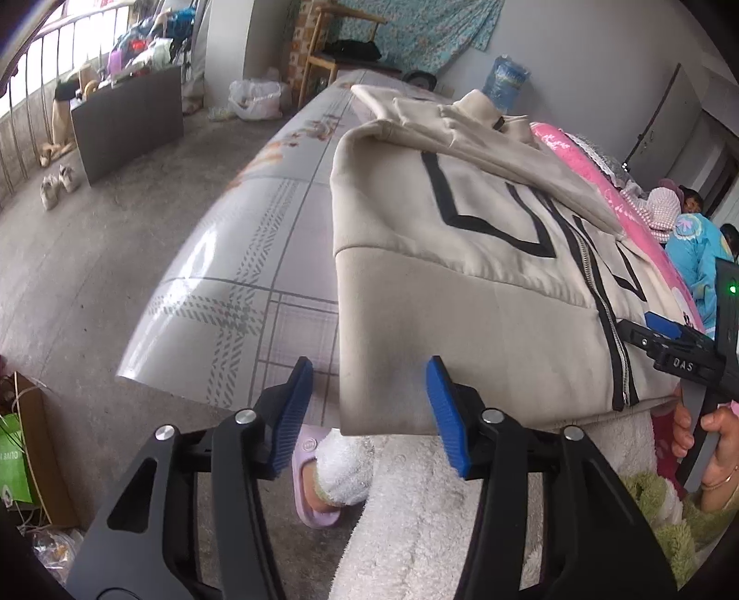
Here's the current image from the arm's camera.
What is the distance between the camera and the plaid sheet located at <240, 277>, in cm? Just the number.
13.1
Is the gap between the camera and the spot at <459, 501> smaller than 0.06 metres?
no
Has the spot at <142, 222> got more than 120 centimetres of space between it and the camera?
no
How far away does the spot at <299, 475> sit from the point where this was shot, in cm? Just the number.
42.8
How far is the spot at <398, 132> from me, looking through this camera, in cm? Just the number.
25.8
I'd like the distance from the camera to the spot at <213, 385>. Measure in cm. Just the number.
9.9
